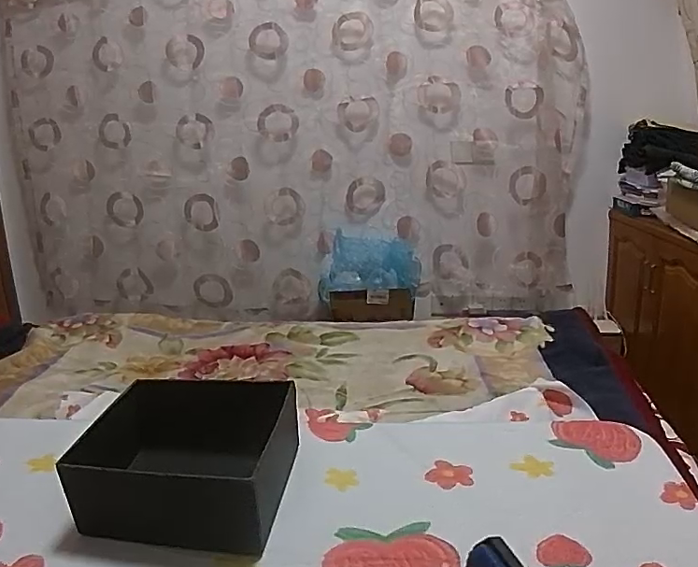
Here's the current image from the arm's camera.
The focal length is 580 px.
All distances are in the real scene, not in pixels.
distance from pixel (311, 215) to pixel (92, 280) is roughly ninety-six centimetres
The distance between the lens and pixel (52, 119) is two hundred nine centimetres.
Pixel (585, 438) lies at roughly forty-three centimetres from the camera.
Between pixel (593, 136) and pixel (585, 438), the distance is two hundred two centimetres.
